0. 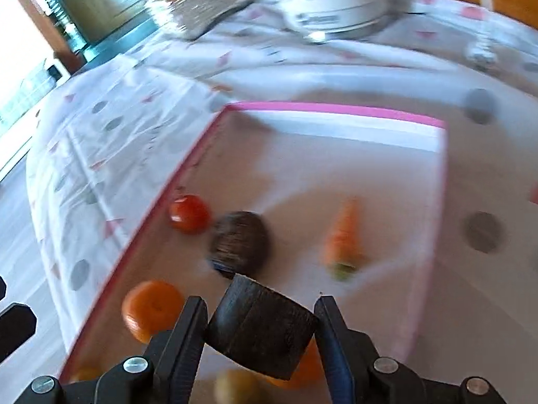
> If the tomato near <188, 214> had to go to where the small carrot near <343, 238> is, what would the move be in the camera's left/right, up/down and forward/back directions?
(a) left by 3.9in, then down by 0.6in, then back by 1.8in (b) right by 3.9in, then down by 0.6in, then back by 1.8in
b
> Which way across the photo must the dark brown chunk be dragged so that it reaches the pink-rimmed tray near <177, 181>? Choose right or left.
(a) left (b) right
a
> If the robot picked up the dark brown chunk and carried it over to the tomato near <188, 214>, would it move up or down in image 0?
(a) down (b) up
b
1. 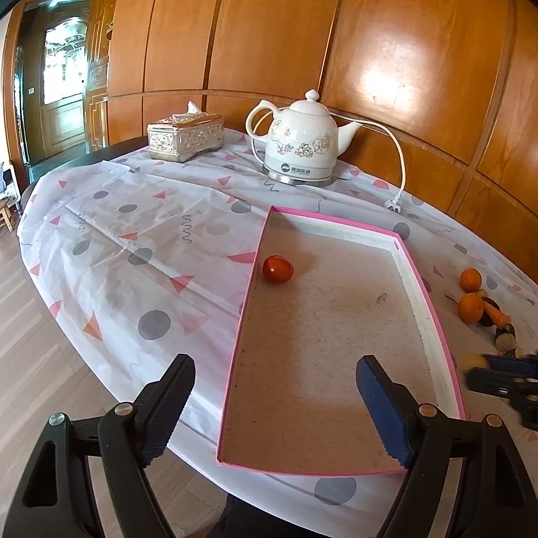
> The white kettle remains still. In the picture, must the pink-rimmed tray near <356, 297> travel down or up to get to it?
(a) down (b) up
b
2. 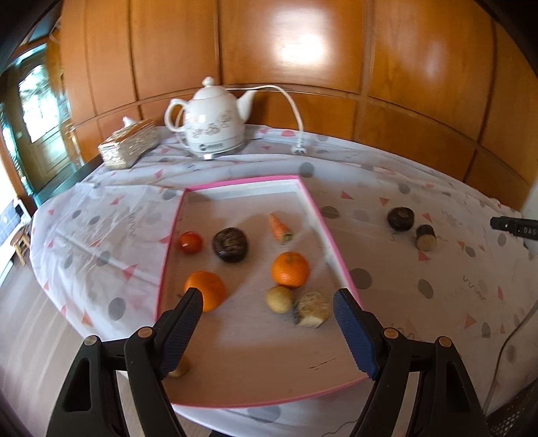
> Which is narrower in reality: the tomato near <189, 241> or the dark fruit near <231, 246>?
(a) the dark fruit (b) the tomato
b
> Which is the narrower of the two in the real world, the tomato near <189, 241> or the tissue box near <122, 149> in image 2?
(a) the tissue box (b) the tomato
b
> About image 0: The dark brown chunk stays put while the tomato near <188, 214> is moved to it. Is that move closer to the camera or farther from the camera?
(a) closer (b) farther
a
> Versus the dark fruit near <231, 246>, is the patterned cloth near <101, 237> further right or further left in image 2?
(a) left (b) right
a
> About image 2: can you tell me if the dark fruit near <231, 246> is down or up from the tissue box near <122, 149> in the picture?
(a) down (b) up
a
